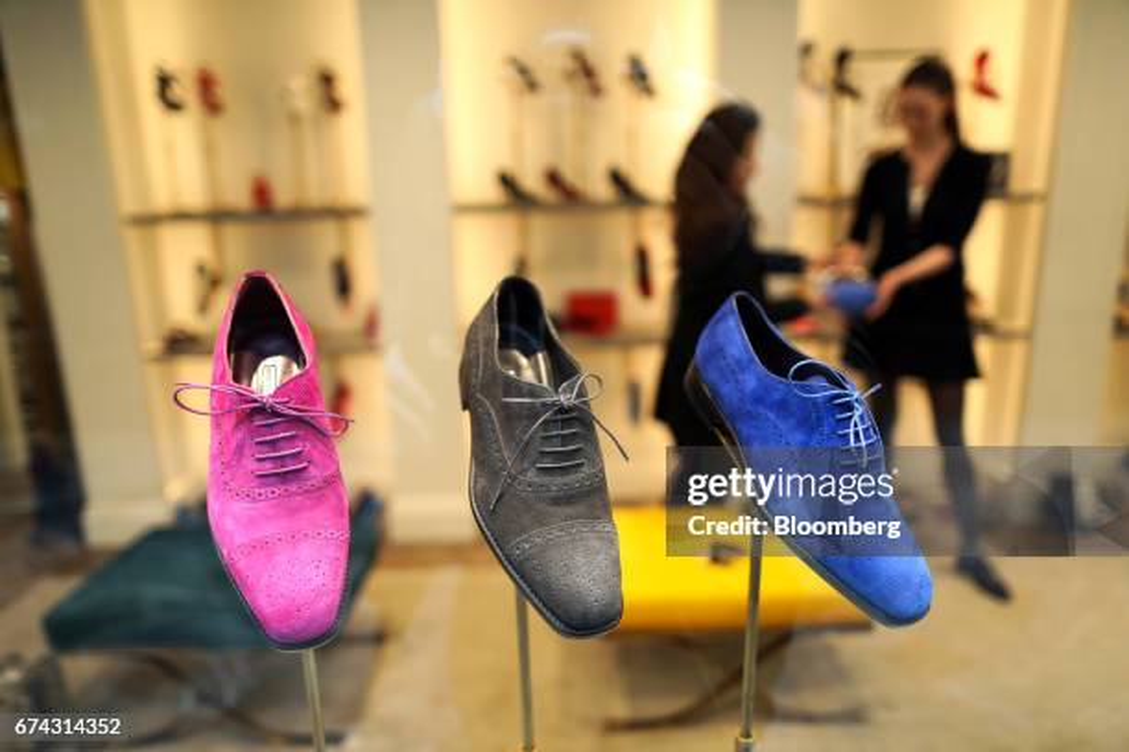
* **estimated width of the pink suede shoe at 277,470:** 89 mm.
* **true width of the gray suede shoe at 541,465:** 106 mm.
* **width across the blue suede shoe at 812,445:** 100 mm.
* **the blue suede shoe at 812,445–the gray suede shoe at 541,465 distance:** 190 mm.
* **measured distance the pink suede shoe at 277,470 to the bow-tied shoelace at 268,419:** 37 mm.
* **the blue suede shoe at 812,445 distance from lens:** 594 mm.
